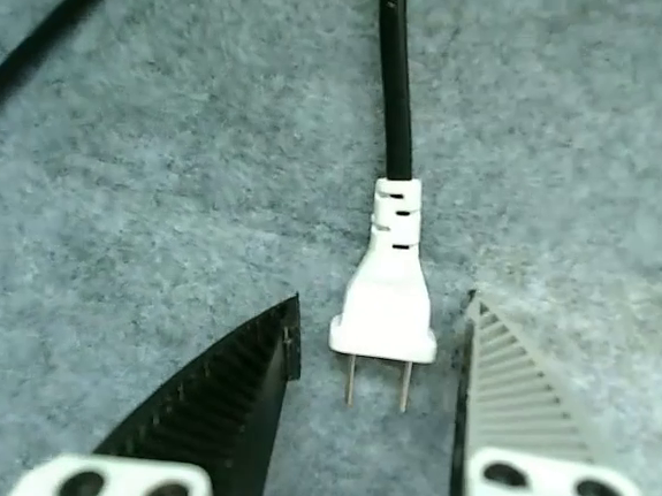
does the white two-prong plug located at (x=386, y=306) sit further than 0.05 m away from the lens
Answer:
Yes.
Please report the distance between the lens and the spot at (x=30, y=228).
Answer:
Approx. 0.127 m.
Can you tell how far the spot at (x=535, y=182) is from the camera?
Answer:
Approx. 0.115 m.
